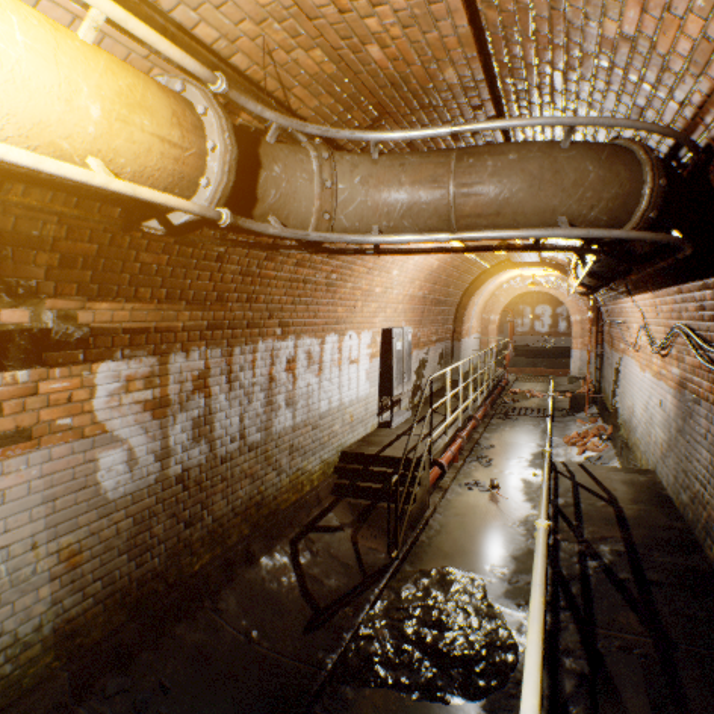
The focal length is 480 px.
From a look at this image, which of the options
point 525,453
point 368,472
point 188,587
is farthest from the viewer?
point 525,453

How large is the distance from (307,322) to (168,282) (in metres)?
2.56

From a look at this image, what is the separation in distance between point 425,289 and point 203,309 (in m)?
7.29

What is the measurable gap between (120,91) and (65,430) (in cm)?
267

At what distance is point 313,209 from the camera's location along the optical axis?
245 centimetres

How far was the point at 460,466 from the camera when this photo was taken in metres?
9.71

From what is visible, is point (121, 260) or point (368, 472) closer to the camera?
point (121, 260)

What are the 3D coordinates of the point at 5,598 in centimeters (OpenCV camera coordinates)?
(-219, 152, 316)

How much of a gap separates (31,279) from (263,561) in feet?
12.1

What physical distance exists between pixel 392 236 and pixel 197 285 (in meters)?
2.52

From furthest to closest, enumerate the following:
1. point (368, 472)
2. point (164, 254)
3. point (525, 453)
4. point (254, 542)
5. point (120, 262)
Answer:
point (525, 453) → point (368, 472) → point (254, 542) → point (164, 254) → point (120, 262)

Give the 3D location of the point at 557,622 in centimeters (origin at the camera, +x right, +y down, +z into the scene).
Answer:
(144, 190, 330)

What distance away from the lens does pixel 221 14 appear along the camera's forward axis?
8.74 feet

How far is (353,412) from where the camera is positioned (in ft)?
26.9

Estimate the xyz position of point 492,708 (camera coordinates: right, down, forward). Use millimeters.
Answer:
(1105, 2856, 3771)

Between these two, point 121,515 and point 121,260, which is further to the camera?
point 121,515

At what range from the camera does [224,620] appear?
4509 millimetres

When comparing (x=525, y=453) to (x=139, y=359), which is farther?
(x=525, y=453)

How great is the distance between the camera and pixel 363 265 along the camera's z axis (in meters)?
7.34

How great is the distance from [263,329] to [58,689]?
3.51 meters

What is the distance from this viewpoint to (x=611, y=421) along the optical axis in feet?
35.4

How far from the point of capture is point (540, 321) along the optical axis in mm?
34244

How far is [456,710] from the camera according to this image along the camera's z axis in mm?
3777
